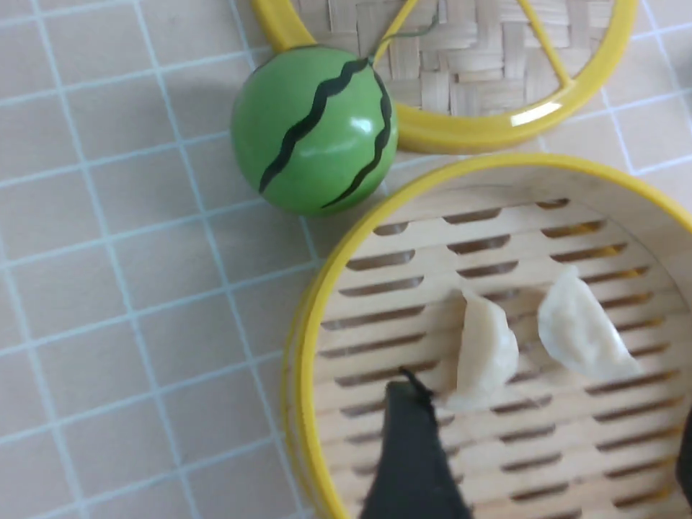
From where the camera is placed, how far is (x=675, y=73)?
0.39 m

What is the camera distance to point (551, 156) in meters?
0.28

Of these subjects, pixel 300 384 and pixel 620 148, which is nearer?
pixel 300 384

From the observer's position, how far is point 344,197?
273mm

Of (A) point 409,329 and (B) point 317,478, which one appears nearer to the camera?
(B) point 317,478

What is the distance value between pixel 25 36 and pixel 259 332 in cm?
18.5

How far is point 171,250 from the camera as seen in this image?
0.32 metres

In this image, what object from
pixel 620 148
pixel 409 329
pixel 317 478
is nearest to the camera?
pixel 317 478

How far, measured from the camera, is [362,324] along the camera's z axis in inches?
11.75

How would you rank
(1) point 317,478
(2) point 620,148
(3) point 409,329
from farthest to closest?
(2) point 620,148, (3) point 409,329, (1) point 317,478

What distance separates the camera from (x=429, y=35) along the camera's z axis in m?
0.35

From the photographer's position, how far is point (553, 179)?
0.30 meters

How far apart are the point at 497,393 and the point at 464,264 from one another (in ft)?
0.20

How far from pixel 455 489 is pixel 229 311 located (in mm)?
245

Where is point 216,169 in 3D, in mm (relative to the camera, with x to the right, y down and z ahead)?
(-65, -45, 327)

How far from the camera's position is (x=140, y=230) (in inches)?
12.33

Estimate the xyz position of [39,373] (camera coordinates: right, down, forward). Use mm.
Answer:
(-141, 53, 293)

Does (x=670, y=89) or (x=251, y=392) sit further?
(x=670, y=89)

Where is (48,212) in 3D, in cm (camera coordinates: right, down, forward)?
(-14.1, -2.3, 30.4)

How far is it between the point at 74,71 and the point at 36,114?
0.03 meters

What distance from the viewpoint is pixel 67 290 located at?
30.1cm

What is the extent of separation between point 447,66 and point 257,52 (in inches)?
3.89

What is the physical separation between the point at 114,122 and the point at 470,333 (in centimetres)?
19.9
